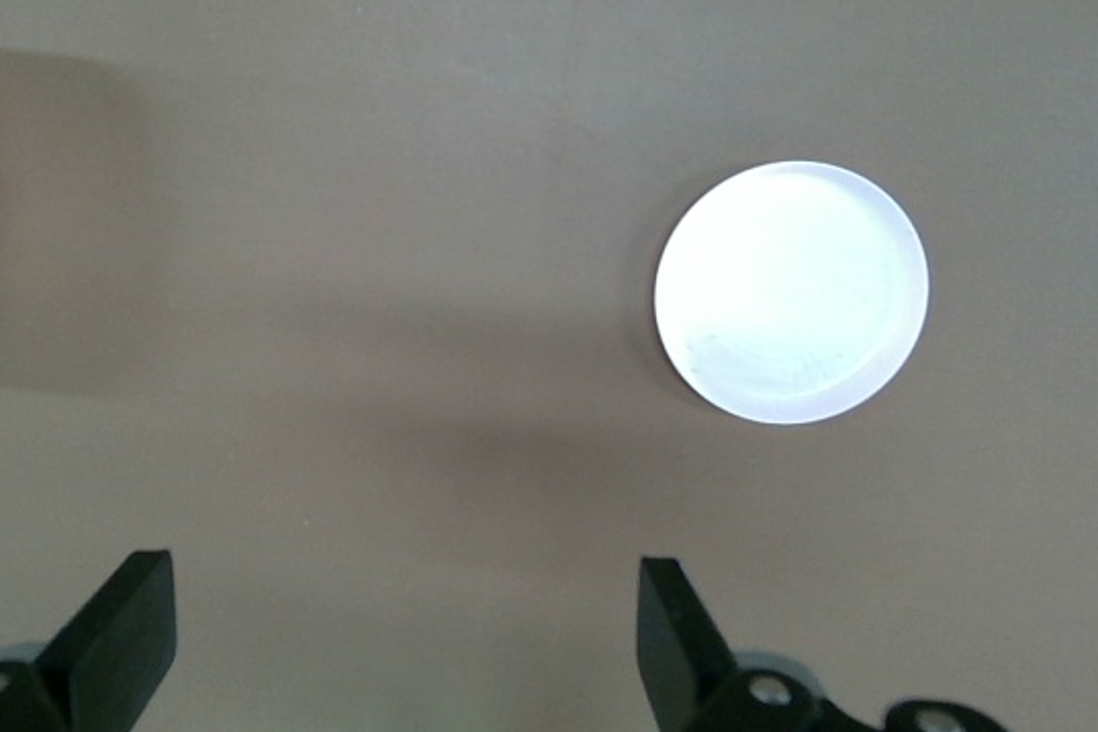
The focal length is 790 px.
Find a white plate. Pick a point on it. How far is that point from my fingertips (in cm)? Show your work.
Where the fingertips would meet: at (413, 575), depth ≈ 16.4 cm
White plate: at (794, 268), depth ≈ 55.9 cm
Forward = object depth - fingertip depth = 55.9 - 16.4 = 39.5 cm
Right of the fingertips ≈ 24.4 cm
Down from the fingertips ≈ -7.3 cm
Straight-line distance = √(forward² + right² + down²) = √(39.5² + 24.4² + (-7.3)²) = 47.0 cm
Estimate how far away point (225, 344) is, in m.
0.605
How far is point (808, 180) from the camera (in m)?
0.545
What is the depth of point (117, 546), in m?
0.639
